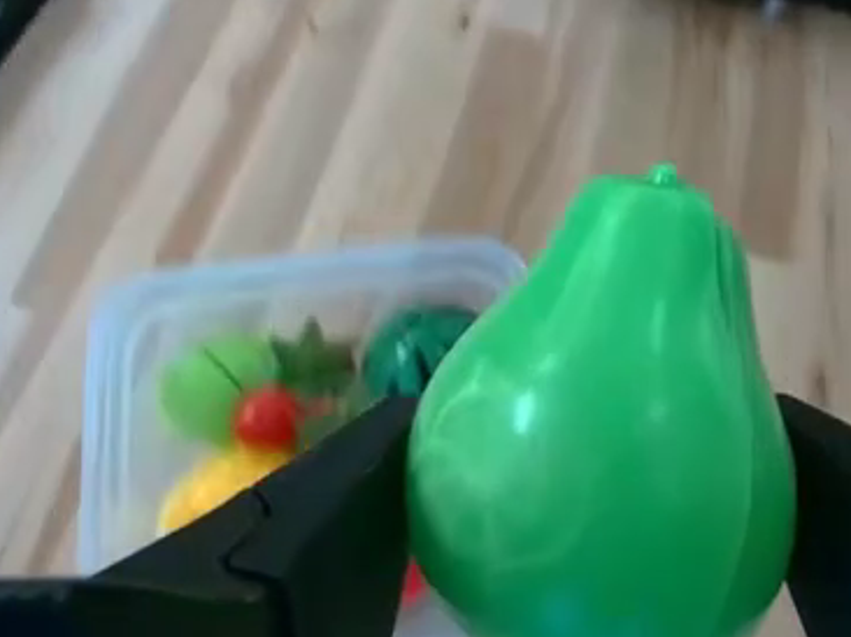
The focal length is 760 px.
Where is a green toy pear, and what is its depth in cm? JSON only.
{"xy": [596, 456], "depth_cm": 7.6}
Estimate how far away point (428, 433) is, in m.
0.09
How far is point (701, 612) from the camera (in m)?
0.08
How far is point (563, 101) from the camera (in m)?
0.43
